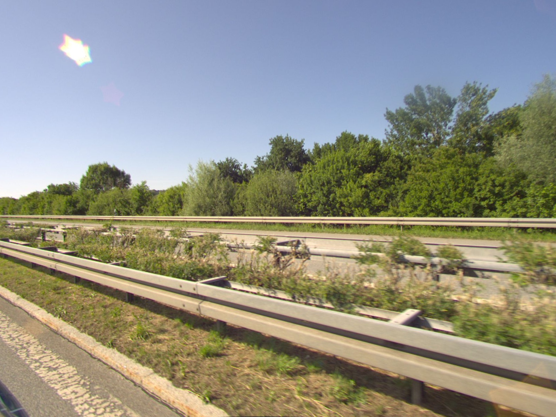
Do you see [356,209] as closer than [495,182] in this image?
No

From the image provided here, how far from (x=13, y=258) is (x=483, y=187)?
1819cm

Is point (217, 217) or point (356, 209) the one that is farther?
point (217, 217)

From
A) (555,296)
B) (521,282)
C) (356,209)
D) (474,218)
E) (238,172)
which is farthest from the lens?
(238,172)

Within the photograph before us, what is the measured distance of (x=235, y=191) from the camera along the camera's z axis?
28.2 m

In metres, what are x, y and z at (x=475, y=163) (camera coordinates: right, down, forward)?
(9.93, -2.19, 17.88)

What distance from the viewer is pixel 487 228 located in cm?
1559

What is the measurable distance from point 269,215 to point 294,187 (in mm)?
2729

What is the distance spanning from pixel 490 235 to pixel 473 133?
18.4 m

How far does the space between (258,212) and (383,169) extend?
28.6ft

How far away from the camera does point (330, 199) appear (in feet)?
69.9

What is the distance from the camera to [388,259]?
3546 mm

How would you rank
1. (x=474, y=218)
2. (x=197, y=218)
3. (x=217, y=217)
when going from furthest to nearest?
(x=217, y=217) → (x=197, y=218) → (x=474, y=218)

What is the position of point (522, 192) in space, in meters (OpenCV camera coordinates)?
(10.85, -0.68, 15.86)

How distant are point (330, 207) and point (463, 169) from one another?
7.40 meters

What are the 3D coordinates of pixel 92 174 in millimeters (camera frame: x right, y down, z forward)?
(-39716, -7048, 72487)

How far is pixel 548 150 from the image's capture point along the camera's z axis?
48.9 feet

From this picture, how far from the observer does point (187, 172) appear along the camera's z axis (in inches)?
1114

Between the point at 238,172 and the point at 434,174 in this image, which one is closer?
the point at 434,174

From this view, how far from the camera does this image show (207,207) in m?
26.8

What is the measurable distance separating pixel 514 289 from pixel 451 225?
12.5 m

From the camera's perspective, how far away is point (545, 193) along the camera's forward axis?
14480 mm

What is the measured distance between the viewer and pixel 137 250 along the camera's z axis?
10.1 meters
